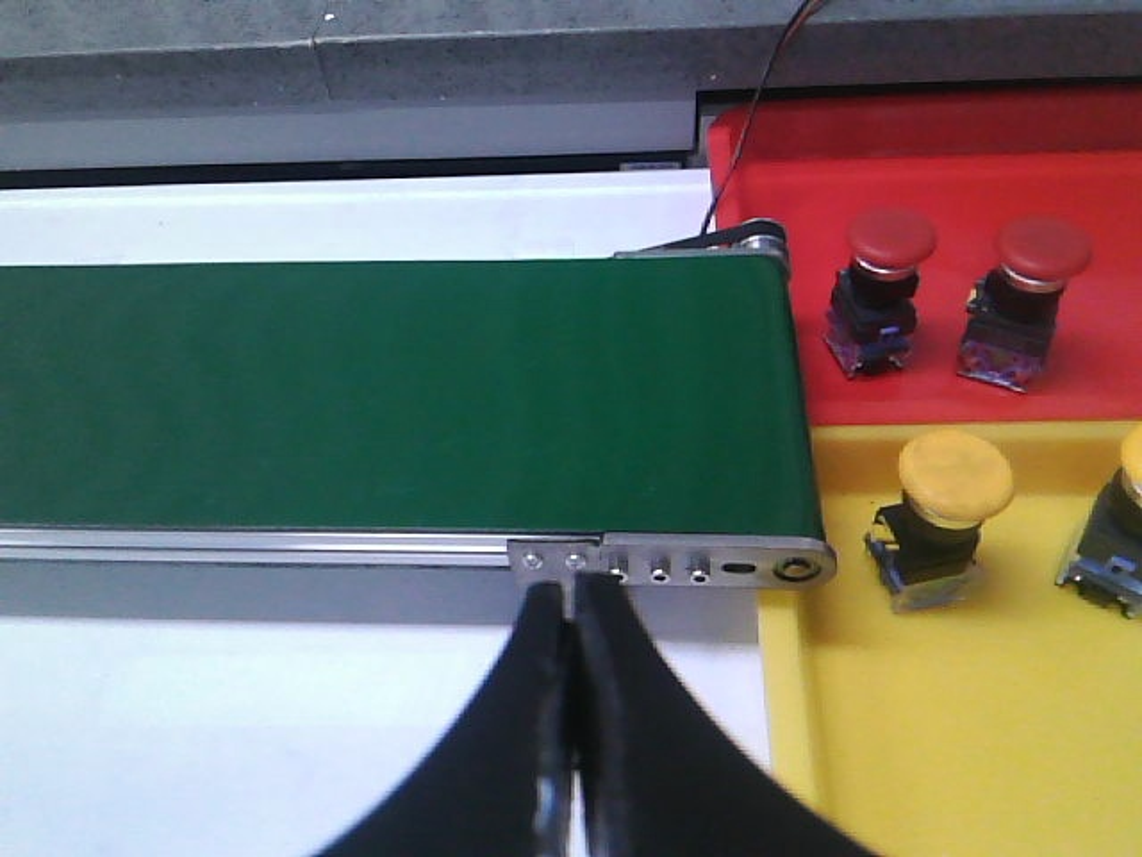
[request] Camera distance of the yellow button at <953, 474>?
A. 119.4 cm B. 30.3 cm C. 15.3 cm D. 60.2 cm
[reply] B.
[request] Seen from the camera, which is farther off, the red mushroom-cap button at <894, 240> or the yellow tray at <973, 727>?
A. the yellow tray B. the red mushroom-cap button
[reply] B.
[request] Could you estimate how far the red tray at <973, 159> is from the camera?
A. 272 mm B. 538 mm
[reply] B.
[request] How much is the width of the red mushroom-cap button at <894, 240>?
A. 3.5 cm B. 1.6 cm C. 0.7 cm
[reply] A.
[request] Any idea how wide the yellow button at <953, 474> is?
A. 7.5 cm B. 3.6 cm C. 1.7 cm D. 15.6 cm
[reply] B.
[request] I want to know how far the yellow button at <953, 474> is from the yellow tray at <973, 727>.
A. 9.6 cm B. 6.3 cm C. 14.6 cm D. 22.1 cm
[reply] A.
